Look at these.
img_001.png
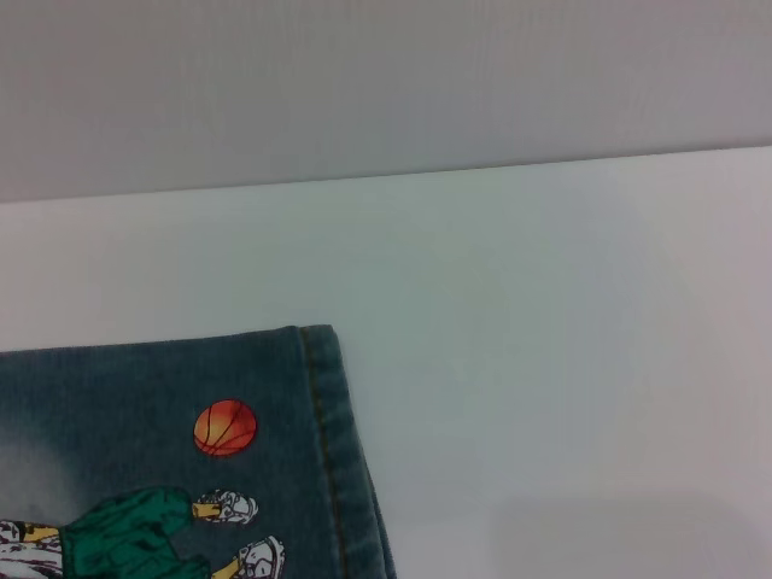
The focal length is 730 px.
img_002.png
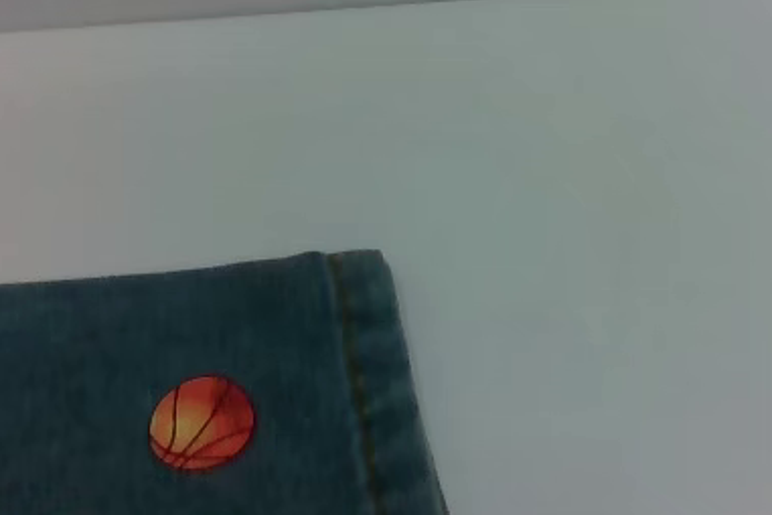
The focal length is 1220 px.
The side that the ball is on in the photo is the left.
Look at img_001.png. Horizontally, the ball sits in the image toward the left.
